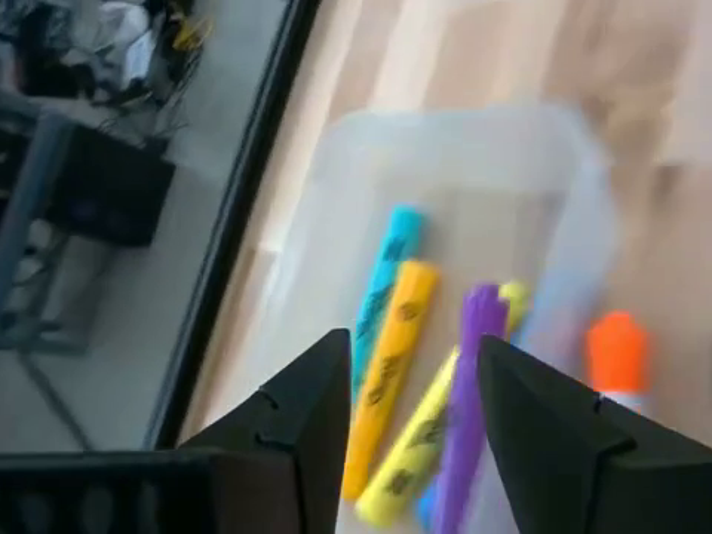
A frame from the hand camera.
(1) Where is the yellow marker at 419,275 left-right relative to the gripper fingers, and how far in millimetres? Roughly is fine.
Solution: For the yellow marker at 419,275: 12 mm to the right.
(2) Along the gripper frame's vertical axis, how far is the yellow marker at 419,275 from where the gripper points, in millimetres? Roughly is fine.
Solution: The up/down move of the end effector in its own frame that lines it up with the yellow marker at 419,275 is 26 mm down.
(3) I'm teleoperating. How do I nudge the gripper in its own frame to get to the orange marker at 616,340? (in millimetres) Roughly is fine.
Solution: In gripper coordinates, the offset from the fingertips to the orange marker at 616,340 is 76 mm to the right, 26 mm down and 55 mm forward.
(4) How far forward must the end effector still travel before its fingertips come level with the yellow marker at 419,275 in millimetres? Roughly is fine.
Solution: Estimated 123 mm.
